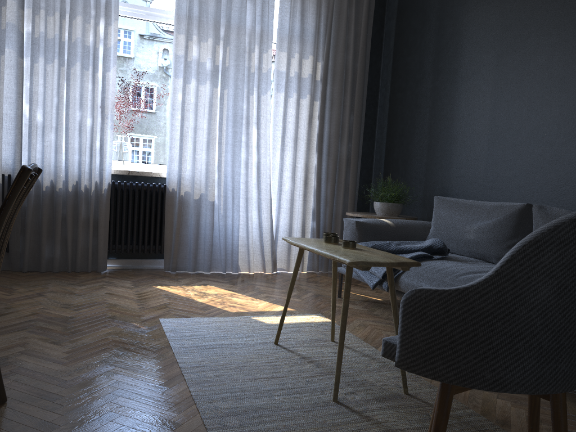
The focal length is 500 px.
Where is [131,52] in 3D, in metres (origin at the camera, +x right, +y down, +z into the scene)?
(-1.36, -1.50, 4.34)

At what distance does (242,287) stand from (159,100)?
189 cm

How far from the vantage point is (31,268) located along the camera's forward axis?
12.7ft

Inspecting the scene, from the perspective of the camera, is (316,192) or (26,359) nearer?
(26,359)

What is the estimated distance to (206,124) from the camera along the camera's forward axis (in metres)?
4.25

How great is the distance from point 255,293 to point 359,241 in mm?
843

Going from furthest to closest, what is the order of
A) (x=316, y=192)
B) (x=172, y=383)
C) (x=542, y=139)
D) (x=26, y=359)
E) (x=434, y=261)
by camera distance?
(x=316, y=192) > (x=542, y=139) > (x=434, y=261) > (x=26, y=359) > (x=172, y=383)

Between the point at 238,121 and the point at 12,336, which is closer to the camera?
the point at 12,336

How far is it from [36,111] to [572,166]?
369cm

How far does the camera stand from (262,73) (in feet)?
14.2

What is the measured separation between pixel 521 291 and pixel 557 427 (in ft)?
1.34

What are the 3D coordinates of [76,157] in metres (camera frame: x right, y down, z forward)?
(-1.66, -0.52, 3.91)

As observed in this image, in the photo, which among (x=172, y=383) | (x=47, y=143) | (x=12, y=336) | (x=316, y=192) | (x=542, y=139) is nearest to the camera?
(x=172, y=383)

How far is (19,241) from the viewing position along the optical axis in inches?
150

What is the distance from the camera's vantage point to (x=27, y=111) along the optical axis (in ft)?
12.3

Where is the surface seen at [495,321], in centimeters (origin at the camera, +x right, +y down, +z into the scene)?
(48, 22, 115)

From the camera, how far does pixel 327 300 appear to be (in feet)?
11.7

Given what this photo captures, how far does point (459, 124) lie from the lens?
3885mm

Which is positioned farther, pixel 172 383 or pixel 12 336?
pixel 12 336

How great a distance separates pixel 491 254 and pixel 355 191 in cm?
193

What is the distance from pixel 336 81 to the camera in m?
4.62

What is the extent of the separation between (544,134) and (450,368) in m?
2.48

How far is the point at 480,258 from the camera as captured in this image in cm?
312
